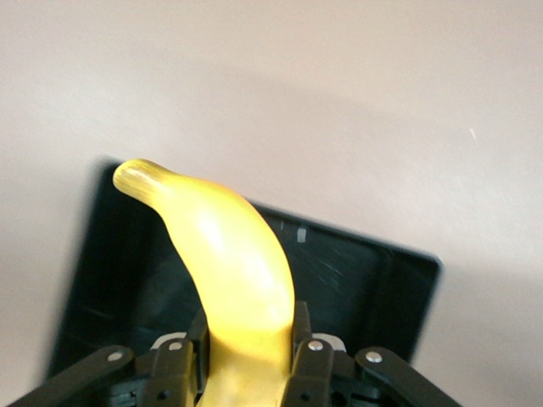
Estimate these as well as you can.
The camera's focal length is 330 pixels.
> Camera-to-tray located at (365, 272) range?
382 millimeters.
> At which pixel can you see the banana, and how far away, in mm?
(229, 254), 119 millimeters
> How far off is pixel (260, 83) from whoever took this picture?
379 millimeters.
